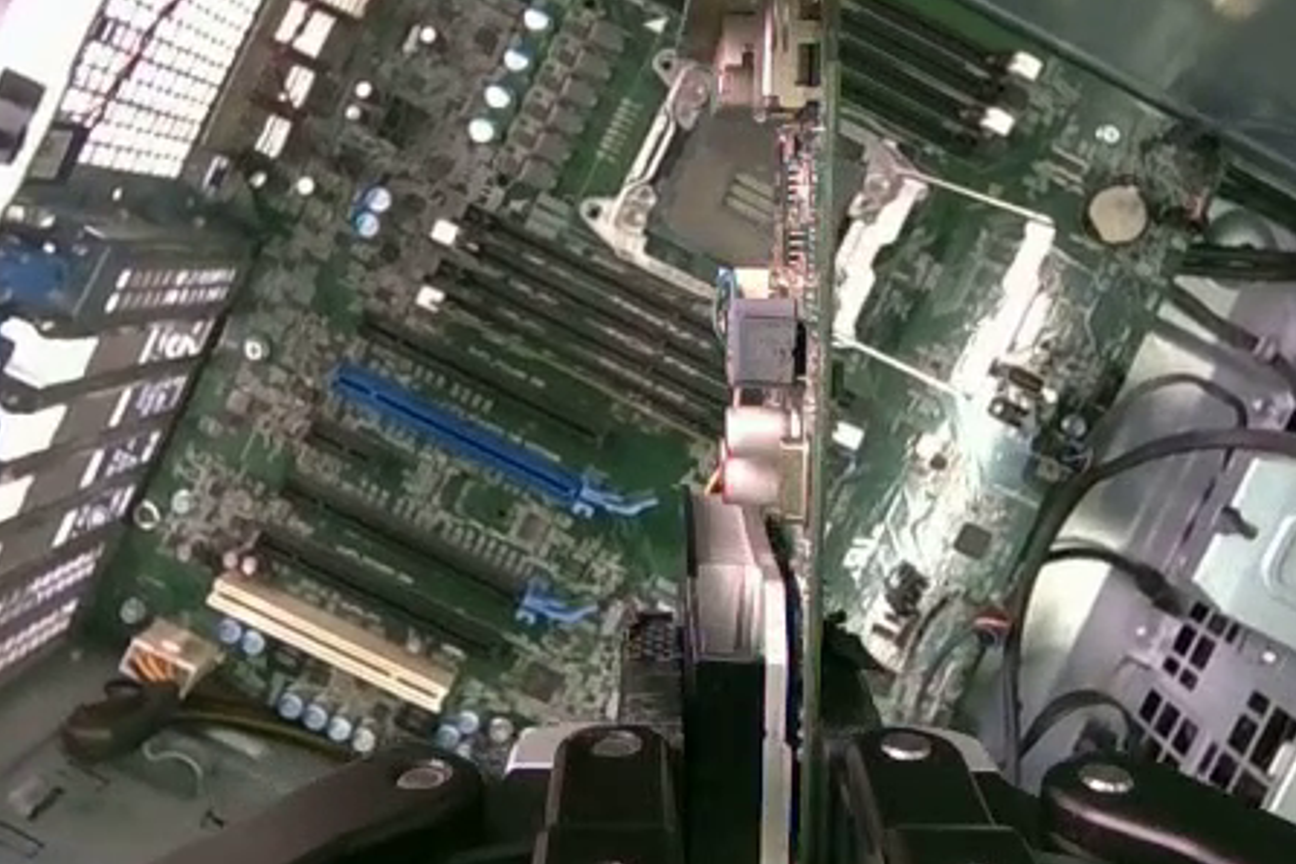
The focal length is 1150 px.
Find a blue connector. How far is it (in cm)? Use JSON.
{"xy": [375, 392], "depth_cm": 38.2}
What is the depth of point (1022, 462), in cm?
39.4
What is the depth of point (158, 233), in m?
0.315
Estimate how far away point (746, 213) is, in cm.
38.6
